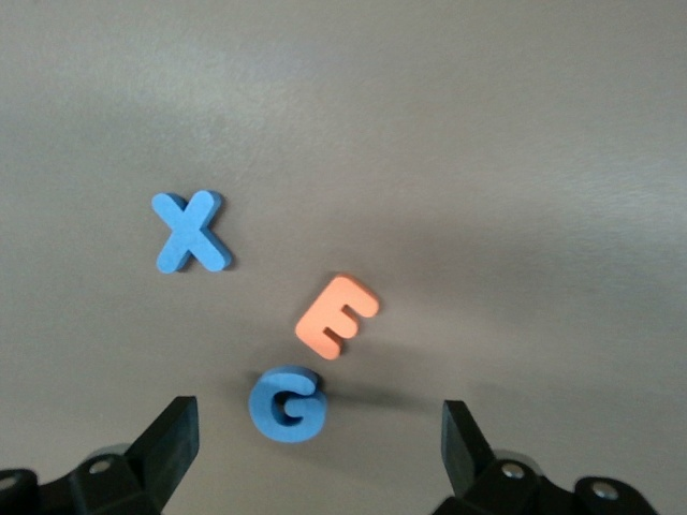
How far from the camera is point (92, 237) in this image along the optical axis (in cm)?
17.6

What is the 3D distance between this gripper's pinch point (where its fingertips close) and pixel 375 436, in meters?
0.03

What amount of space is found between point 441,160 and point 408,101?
0.081 ft

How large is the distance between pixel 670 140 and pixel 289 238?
0.467 ft

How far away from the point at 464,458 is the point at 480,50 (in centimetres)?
13.5

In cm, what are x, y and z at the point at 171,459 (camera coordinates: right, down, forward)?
(-5.5, 6.2, 12.8)

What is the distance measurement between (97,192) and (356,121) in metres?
0.11

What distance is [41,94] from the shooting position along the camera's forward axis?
0.17 metres

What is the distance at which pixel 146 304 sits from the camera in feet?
0.59

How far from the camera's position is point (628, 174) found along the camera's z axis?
0.15 m

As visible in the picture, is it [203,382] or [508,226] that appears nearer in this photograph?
[508,226]

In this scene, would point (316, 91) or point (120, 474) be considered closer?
point (120, 474)

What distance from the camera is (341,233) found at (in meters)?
0.16

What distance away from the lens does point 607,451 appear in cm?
16.9

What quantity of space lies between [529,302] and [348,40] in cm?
12.0

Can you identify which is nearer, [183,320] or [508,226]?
[508,226]

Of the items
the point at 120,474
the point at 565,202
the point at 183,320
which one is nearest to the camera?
the point at 120,474

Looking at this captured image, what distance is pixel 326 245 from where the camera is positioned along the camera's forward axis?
0.542 feet

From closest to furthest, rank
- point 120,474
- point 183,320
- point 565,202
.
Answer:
point 120,474
point 565,202
point 183,320

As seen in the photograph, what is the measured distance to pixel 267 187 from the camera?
6.44 inches

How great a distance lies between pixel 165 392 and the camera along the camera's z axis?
186mm

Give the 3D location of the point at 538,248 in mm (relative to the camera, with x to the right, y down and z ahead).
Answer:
(72, -5, 157)

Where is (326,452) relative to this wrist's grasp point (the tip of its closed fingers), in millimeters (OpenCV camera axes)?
(1, 22, 19)

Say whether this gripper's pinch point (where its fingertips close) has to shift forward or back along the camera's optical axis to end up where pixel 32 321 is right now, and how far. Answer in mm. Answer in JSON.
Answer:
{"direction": "forward", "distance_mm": 22}

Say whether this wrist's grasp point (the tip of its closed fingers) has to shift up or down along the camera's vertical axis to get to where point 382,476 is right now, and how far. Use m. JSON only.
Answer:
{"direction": "down", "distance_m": 0.033}

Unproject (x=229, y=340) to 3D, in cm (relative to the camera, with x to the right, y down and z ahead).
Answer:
(-5.0, 3.4, 17.8)
